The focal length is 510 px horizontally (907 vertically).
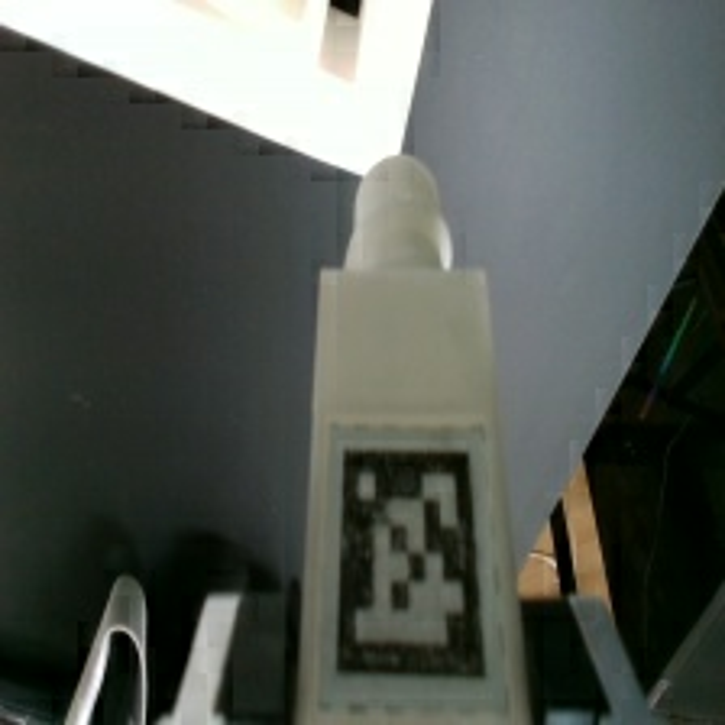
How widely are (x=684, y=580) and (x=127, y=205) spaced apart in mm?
1277

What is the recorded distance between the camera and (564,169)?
224mm

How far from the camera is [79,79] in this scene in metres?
0.21

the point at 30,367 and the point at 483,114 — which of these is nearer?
the point at 483,114

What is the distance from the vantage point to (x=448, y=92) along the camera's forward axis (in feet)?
0.69

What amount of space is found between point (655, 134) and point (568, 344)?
0.07 meters

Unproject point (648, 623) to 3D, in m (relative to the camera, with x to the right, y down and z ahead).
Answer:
(0.627, 0.334, 1.144)

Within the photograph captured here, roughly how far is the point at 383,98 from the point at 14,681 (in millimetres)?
441

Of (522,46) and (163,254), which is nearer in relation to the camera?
(522,46)

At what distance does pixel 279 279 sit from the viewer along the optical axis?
0.25 metres

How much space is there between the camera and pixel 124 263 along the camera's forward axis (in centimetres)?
25.1

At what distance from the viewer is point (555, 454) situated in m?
0.30

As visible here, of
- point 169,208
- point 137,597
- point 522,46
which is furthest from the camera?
point 137,597

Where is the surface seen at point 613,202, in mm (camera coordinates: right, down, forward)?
(110, -39, 230)

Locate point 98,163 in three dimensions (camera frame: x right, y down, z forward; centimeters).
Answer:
(-11.9, -4.8, 22.8)

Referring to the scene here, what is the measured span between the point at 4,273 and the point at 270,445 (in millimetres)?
142

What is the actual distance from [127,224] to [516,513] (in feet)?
0.79

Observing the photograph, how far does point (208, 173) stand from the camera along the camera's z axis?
229 millimetres

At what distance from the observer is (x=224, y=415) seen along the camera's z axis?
29.4cm

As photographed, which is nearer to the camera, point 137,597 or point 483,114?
point 483,114

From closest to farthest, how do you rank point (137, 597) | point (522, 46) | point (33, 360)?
point (522, 46), point (33, 360), point (137, 597)

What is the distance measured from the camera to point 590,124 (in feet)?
0.70

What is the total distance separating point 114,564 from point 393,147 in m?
0.28
